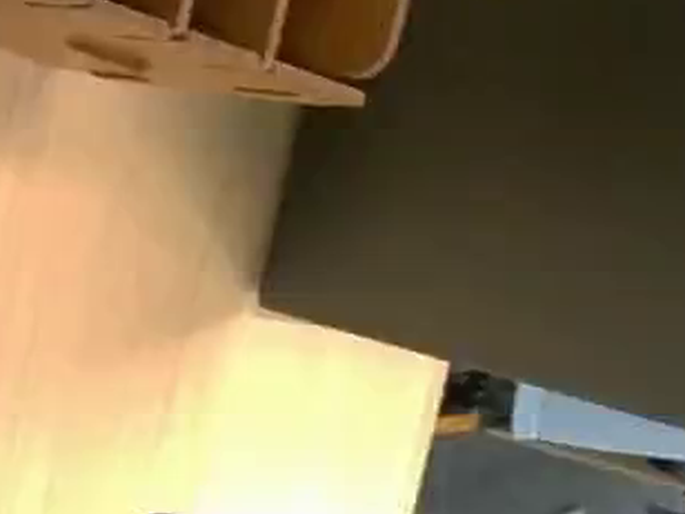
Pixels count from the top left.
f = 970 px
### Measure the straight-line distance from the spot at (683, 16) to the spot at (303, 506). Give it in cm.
They're about 34.8 centimetres apart.

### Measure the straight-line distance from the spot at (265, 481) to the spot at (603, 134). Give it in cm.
They're about 27.8 centimetres apart.

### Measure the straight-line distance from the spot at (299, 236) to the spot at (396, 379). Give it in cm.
They're about 19.5 centimetres apart.

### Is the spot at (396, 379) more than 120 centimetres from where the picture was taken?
No

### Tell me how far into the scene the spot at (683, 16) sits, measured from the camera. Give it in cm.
Maybe 31.5 centimetres.

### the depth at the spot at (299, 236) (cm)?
45.9 centimetres, roughly.

